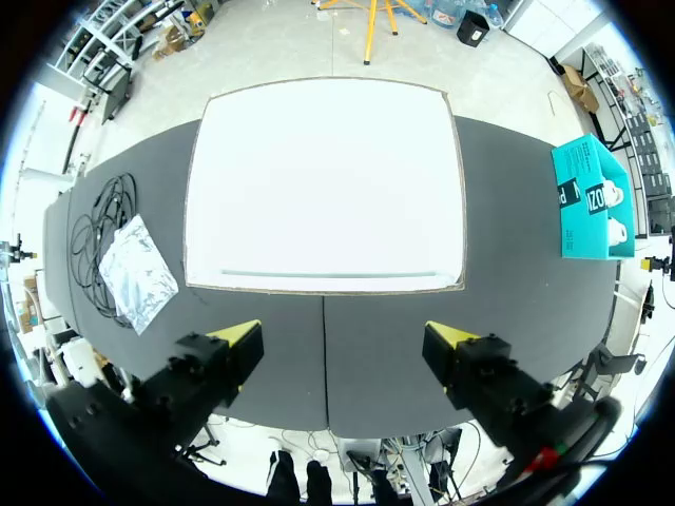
1. Is point (316, 128) in excess of 10 centimetres from the lens? (yes/no)
yes
2. Is point (252, 192) in excess of 13 centimetres from the lens? (yes/no)
yes
3. Is point (465, 306) in excess of 80 centimetres from the lens? (yes/no)
no
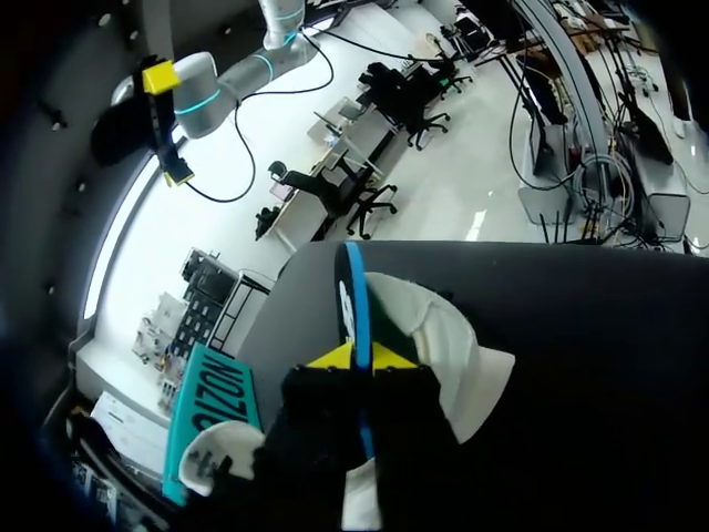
4. Is point (326, 237) in excess of 200 centimetres from the lens? (yes/no)
yes
5. Is point (451, 121) in excess of 430 centimetres from the lens? (yes/no)
no
6. Is point (432, 72) in excess of 600 centimetres from the lens? (yes/no)
no
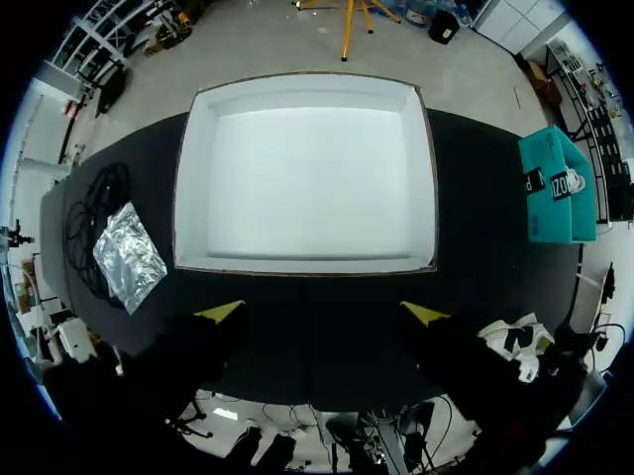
7. Is point (413, 226) in excess of 48 centimetres from the lens? (yes/no)
no
8. Is point (339, 337) in excess of 17 centimetres from the lens? (yes/no)
yes
9. Is point (213, 196) in excess of 20 centimetres from the lens? (yes/no)
yes
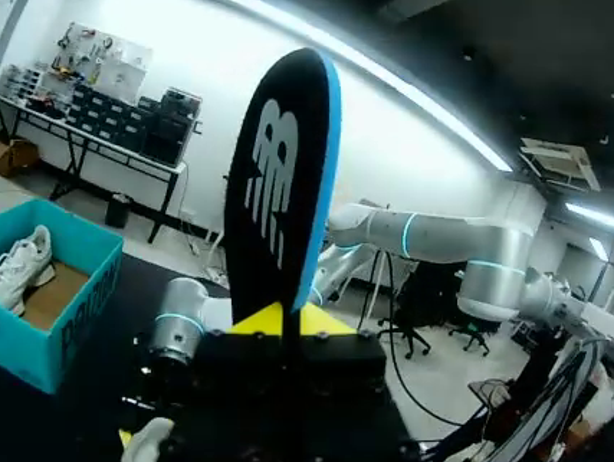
10. Is point (380, 52) in excess of 400 centimetres from the lens? (yes/no)
no
11. Is point (374, 311) in excess of 200 centimetres from the lens? (yes/no)
yes
12. Is point (42, 218) in excess of 110 centimetres from the lens? (yes/no)
no
